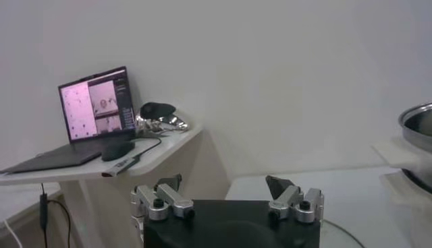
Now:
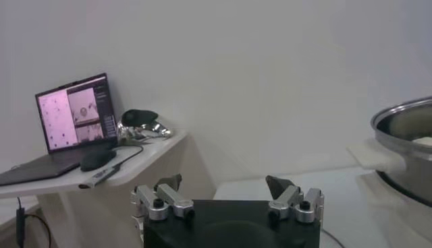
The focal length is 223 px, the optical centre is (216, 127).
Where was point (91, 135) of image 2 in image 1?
[110, 127]
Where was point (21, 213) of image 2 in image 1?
[44, 198]
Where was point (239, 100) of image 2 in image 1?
[257, 95]
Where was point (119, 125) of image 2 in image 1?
[137, 118]
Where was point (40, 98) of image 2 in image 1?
[62, 89]
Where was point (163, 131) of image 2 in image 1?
[180, 124]
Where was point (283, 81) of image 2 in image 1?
[303, 77]
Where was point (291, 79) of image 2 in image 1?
[311, 74]
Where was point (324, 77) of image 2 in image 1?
[346, 73]
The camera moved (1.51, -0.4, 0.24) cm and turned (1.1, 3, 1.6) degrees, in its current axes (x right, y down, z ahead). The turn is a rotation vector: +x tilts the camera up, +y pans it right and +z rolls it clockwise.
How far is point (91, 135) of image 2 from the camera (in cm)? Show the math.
Same point in image 1: (110, 127)
Lens distortion: small
Corrected for the turn = (110, 127) rotated by (-1.1, -3, -1.6) degrees = (95, 135)
Shift in x = 95 - 91 = 4 px, too small to triangulate
Estimated depth: about 81.3 cm
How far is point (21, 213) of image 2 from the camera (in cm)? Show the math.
Same point in image 1: (44, 198)
Lens distortion: small
Corrected for the turn = (44, 198) rotated by (-1.1, -3, -1.6) degrees = (26, 211)
Shift in x = 26 - 21 = 5 px, too small to triangulate
Estimated depth: about 88.3 cm
